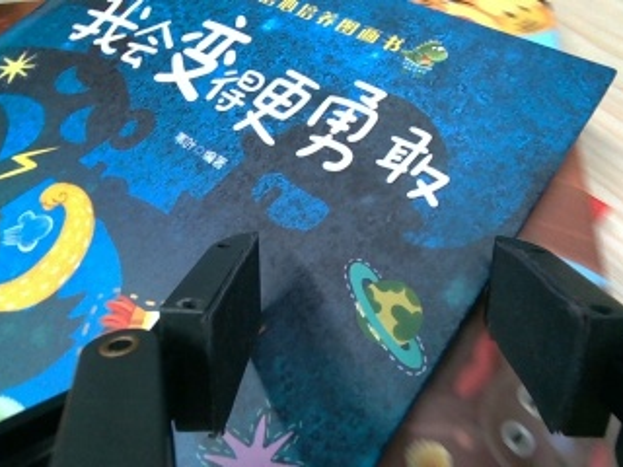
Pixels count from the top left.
> Need the farther of pixel x=538, y=220 and pixel x=30, y=59 from the camera.
pixel x=30, y=59
> Pick the farther one: pixel x=614, y=199 or pixel x=113, y=263.
pixel x=614, y=199
> Looking at this photo, what's the depth of pixel x=121, y=123?
about 13.9 cm
> Which is nearer to the camera, would you say: pixel x=277, y=43 or pixel x=359, y=185?
pixel x=359, y=185
> Quick check: how far is pixel x=121, y=123 from pixel x=614, y=199?
about 16.8 cm
> In the actual world, pixel x=277, y=43 is how far from pixel x=538, y=220?
about 10.6 cm
